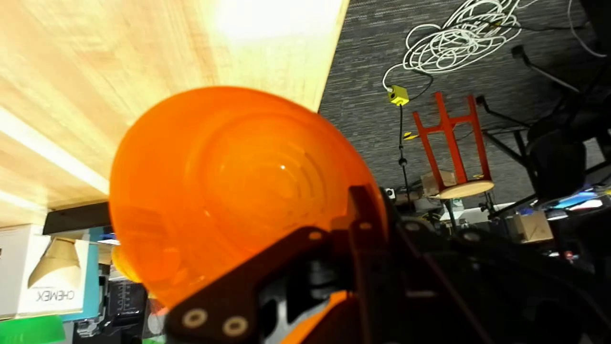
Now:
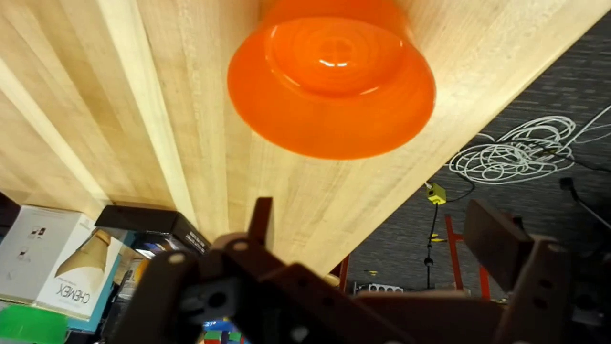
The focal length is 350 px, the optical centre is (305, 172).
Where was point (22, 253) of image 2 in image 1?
out of view
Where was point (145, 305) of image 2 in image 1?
on the gripper
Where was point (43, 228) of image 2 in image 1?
[0, 249]
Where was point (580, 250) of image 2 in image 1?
[543, 110]
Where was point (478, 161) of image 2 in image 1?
[430, 52]
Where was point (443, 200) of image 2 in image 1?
[406, 100]
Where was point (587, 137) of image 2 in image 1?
[527, 0]
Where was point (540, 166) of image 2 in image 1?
[489, 41]
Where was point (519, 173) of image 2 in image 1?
[471, 53]
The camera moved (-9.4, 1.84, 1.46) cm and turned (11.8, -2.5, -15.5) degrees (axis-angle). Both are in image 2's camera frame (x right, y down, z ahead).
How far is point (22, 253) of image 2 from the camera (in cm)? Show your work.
Same point in image 1: out of view, so can't triangulate
Depth by eye ≈ 56.8 cm
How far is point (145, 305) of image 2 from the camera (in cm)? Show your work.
Same point in image 1: it moves with the camera, so can't triangulate
Depth by eye ≈ 8.7 cm
